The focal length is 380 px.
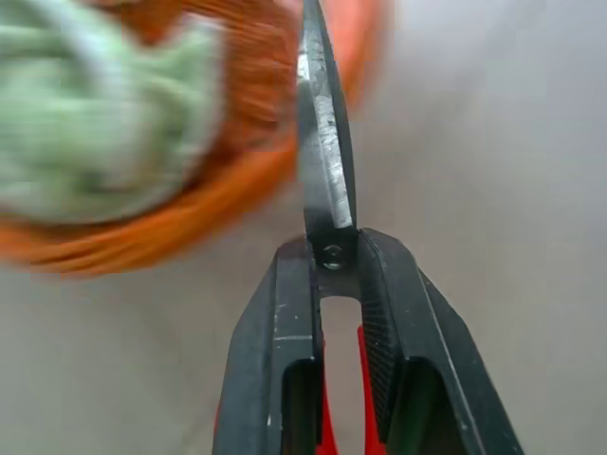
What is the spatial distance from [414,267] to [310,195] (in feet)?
0.105

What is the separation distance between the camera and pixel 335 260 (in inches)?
3.72

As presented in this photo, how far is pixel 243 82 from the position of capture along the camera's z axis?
164 mm

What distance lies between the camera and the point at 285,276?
74mm

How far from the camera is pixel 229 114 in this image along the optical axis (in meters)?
0.158

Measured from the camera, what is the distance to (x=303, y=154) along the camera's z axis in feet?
0.311

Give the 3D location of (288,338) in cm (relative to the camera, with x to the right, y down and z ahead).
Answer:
(-0.2, 1.8, 6.1)

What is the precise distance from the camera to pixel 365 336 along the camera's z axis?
0.074m

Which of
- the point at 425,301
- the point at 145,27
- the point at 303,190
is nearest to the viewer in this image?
the point at 425,301

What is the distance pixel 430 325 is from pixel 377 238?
0.029 metres

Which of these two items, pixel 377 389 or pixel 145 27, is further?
pixel 145 27

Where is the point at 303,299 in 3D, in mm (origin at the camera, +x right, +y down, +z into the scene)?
(0, 13, 67)

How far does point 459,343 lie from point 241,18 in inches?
6.50

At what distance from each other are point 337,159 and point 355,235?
0.064ft

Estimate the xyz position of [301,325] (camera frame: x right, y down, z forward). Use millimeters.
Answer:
(0, 16, 62)

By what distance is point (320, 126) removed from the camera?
0.311ft

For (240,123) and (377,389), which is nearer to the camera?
(377,389)

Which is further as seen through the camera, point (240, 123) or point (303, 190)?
point (240, 123)

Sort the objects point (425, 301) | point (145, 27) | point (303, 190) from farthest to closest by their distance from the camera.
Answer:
1. point (145, 27)
2. point (303, 190)
3. point (425, 301)

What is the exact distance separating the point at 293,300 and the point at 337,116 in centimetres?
5.3

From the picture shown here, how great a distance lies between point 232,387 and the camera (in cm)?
5.8

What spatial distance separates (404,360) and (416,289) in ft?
0.050

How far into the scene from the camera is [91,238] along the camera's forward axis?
135 mm
